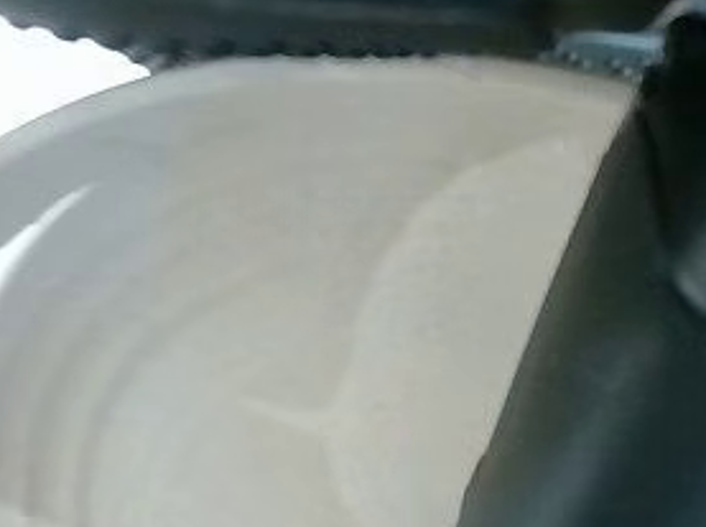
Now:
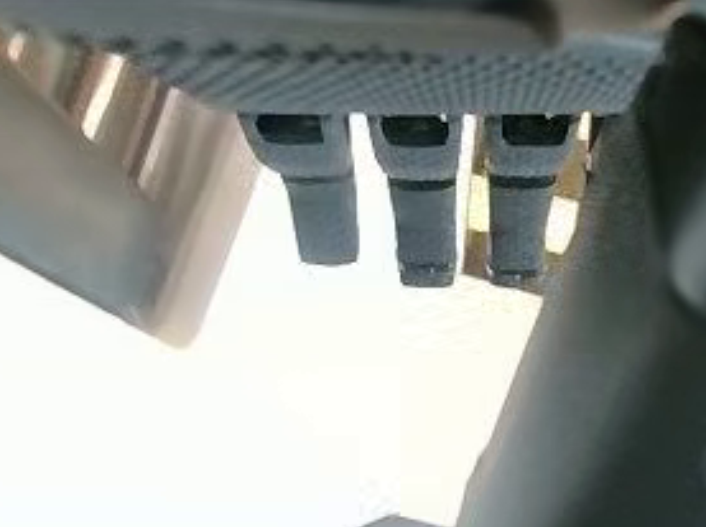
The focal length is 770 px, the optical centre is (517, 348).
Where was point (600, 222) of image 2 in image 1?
on the gripper
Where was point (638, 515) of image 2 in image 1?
on the gripper
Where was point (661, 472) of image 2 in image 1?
on the gripper
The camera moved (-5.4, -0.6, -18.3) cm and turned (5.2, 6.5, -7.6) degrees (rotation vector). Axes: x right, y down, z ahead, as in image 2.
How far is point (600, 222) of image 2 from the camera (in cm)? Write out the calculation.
Match in image 1: it moves with the camera, so can't triangulate
Depth ≈ 6.0 cm
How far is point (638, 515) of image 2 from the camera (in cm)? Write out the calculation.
Match in image 1: it moves with the camera, so can't triangulate
Depth ≈ 6.2 cm
